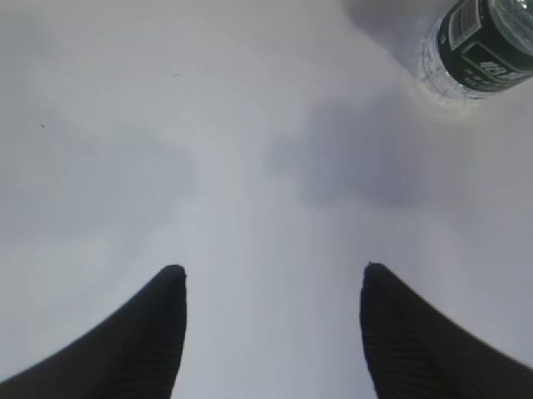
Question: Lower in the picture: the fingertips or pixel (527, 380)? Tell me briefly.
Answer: Pixel (527, 380) is lower in the picture.

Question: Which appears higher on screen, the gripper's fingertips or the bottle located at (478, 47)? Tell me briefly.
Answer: The bottle located at (478, 47) is higher in the photo.

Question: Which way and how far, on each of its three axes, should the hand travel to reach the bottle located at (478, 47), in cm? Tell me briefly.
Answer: 10.3 centimetres to the right, 6.3 centimetres up and 11.8 centimetres forward in the gripper frame.

